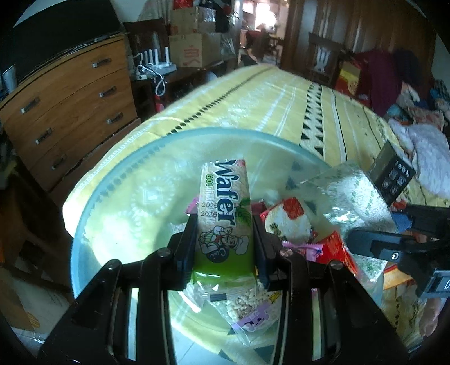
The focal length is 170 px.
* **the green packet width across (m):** 0.032
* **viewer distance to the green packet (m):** 0.087
